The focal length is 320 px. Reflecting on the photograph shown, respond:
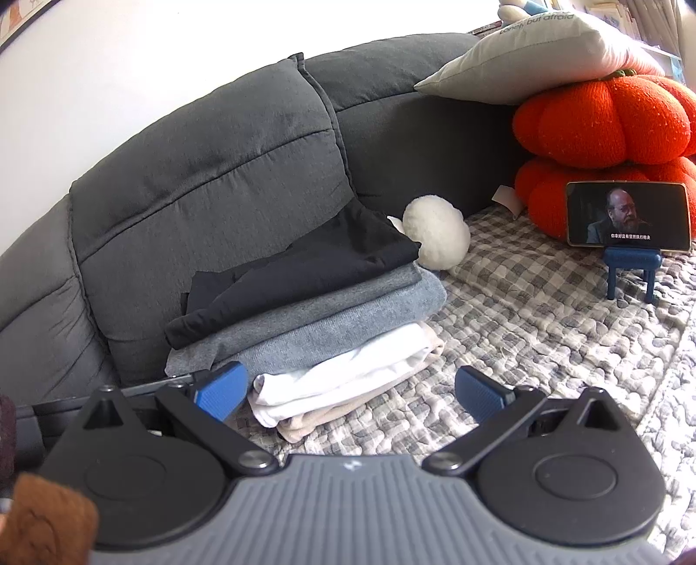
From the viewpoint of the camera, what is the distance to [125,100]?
1.858 feet

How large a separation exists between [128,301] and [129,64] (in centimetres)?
62.8

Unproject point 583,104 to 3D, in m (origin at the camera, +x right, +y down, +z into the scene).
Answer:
(0.304, -0.240, 0.284)

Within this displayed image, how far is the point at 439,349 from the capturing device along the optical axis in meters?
0.34

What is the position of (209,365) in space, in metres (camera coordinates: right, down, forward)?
(-0.135, 0.074, 0.285)

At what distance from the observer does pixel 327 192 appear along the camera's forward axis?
50.8 cm

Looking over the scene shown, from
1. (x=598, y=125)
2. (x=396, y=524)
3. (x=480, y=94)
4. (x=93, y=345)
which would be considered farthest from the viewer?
(x=93, y=345)

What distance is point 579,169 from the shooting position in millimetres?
357

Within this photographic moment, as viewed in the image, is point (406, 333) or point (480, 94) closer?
point (406, 333)

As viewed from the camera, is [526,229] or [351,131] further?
[351,131]

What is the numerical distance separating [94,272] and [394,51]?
0.78m

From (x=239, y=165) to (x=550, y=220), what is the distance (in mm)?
503

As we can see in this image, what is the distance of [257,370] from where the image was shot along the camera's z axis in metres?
0.28

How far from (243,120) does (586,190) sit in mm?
534

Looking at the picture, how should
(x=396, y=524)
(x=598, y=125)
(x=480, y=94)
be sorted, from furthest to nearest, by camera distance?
(x=480, y=94), (x=598, y=125), (x=396, y=524)

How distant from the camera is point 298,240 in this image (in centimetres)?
40.2

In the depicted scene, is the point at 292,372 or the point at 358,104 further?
the point at 358,104

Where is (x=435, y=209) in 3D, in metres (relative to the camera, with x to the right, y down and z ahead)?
(0.120, -0.111, 0.434)

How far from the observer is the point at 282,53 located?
63.6 cm

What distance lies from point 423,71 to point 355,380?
61.6 centimetres

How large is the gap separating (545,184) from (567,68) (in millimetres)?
191

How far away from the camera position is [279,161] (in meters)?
0.50

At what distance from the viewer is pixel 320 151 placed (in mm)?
512
